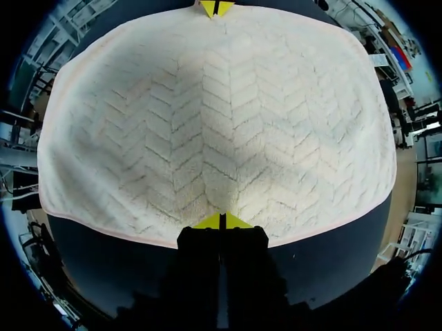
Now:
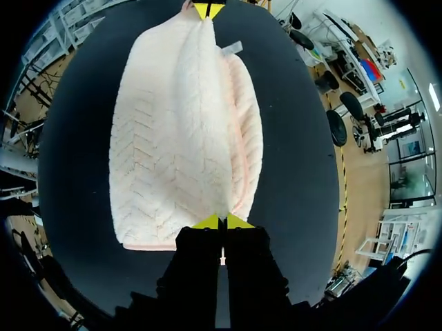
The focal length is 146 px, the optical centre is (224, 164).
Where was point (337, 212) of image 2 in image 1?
[386, 225]
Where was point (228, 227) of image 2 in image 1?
on the gripper
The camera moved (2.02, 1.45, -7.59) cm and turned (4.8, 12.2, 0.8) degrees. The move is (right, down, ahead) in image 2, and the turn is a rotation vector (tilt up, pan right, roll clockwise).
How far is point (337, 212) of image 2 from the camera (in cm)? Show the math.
Match in image 1: (386, 225)
Lens distortion: too large to triangulate
Depth by eye ≈ 24.4 cm
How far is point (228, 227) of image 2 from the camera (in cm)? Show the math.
Match in image 1: it moves with the camera, so can't triangulate
Depth by eye ≈ 8.4 cm
